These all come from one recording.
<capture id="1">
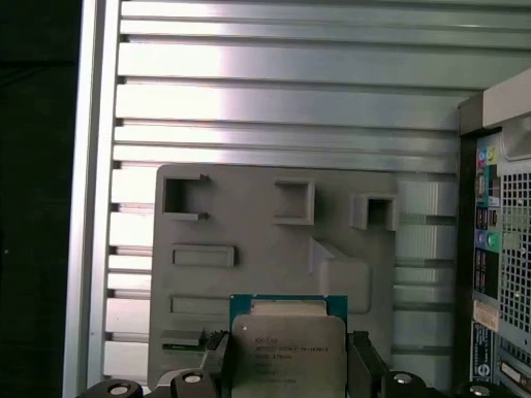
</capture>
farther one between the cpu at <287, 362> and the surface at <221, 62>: surface at <221, 62>
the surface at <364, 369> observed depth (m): 0.128
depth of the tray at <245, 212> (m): 0.370
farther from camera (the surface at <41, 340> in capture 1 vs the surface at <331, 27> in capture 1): surface at <41, 340> in capture 1
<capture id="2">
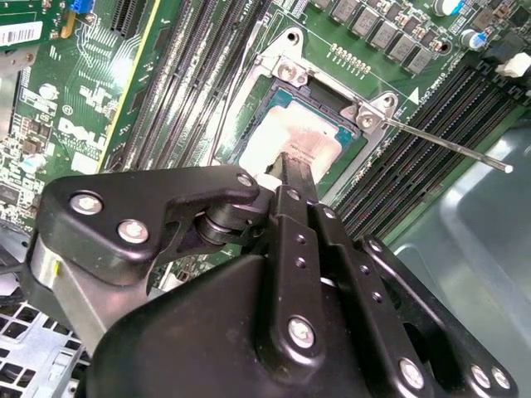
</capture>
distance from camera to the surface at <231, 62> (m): 0.154
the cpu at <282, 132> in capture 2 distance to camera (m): 0.163
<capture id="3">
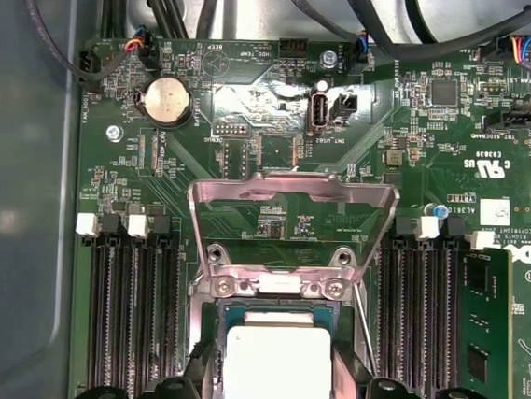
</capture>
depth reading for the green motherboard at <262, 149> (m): 0.164
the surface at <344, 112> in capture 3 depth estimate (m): 0.160
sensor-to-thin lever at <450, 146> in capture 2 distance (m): 0.119
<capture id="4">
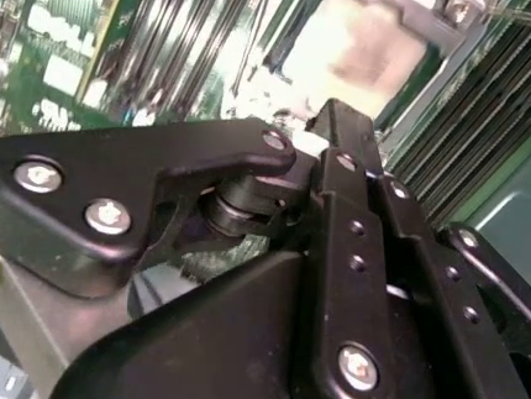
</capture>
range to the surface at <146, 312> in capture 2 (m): 0.062
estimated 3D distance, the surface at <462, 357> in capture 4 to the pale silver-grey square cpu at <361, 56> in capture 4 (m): 0.127
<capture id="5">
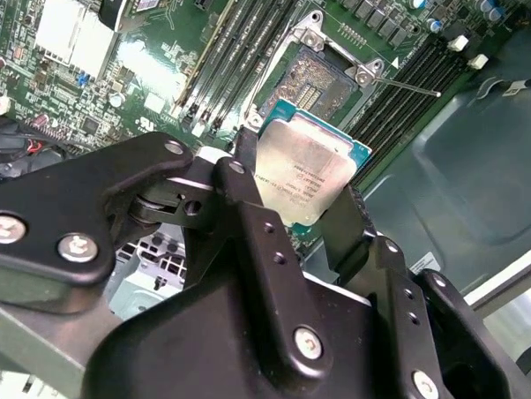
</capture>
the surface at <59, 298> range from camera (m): 0.060
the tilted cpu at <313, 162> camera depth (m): 0.147
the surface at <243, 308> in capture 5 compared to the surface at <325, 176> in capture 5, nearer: surface at <243, 308> in capture 5
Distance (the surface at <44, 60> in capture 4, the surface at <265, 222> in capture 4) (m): 0.134
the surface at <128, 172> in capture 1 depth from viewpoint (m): 0.379
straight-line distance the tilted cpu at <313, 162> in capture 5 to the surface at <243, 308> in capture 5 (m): 0.086
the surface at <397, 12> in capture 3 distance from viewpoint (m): 0.181
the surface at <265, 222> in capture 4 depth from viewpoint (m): 0.118
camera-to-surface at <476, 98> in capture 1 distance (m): 0.328
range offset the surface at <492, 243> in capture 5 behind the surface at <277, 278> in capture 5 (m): 0.101
